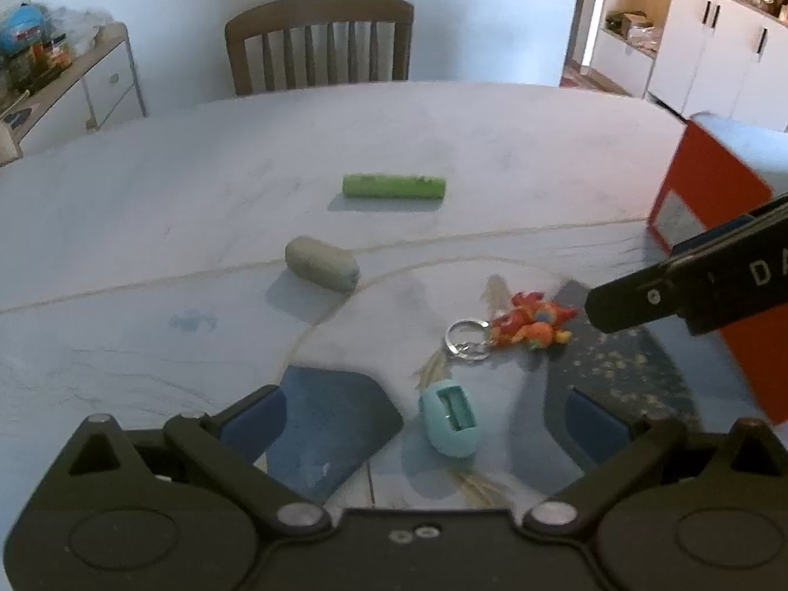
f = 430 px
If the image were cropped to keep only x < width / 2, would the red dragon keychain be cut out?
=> Yes
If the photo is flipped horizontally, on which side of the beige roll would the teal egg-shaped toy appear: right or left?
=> Left
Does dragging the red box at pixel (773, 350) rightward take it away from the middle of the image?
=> Yes
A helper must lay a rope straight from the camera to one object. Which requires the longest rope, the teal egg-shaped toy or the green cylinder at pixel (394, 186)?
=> The green cylinder
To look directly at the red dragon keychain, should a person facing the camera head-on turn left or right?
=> Left
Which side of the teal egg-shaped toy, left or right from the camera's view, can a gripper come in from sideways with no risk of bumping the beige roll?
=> Right
